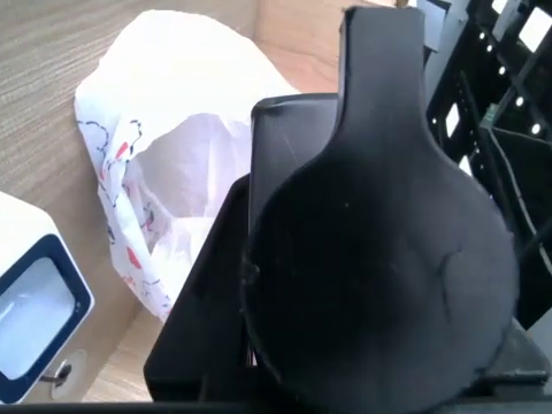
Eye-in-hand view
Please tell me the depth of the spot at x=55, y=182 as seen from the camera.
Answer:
32.7 centimetres
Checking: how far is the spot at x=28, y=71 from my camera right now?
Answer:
26.4 centimetres
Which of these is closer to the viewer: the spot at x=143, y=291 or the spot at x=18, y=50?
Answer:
the spot at x=18, y=50
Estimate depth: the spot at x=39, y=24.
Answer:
26.0 centimetres
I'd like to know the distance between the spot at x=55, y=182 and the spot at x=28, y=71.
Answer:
9.7 centimetres
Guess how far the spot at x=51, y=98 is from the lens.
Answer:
29.2 centimetres
